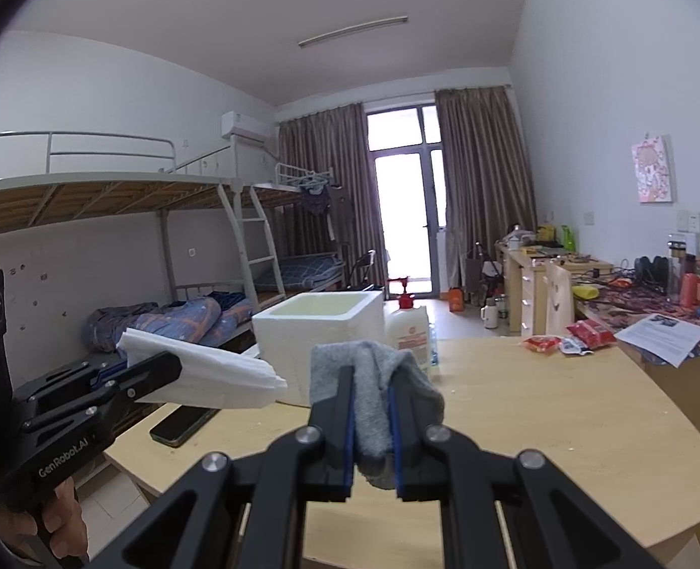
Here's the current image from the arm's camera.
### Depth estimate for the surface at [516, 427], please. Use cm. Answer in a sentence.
From the viewpoint of this photo, the surface at [516, 427] is 34.6 cm away.

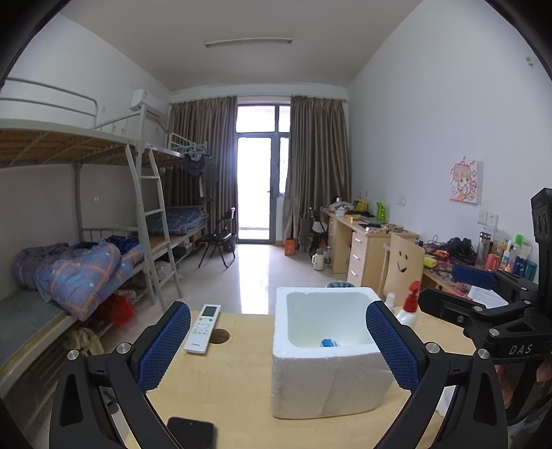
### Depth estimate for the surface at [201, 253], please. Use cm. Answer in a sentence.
From the viewpoint of this photo, the surface at [201, 253] is 321.9 cm away.

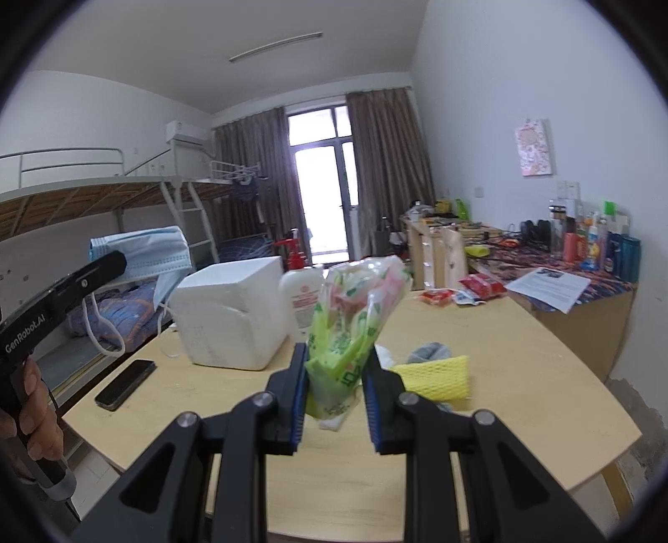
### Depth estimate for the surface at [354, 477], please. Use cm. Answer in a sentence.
From the viewpoint of this photo, the surface at [354, 477] is 19.9 cm away.

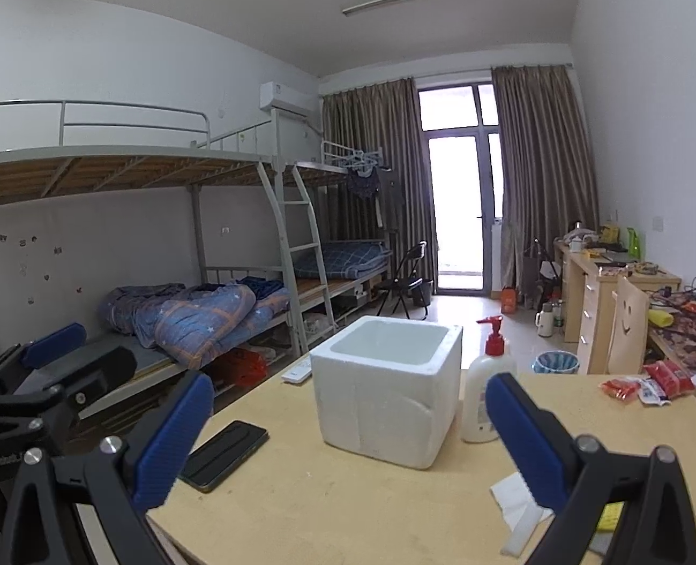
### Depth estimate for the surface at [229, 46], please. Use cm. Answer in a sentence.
From the viewpoint of this photo, the surface at [229, 46] is 263.0 cm away.

